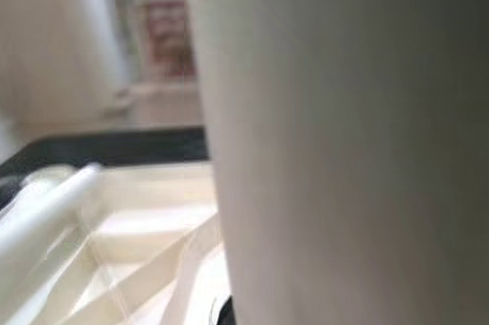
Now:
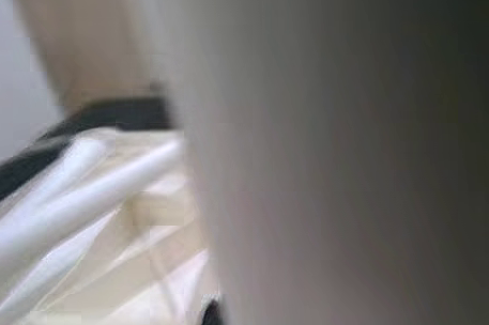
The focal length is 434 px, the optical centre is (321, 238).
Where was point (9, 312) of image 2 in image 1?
out of view
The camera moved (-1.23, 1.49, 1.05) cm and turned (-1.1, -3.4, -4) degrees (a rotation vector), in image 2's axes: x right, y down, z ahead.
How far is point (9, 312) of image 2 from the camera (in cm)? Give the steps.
Same point in image 1: out of view, so can't triangulate
Depth: about 27.6 cm
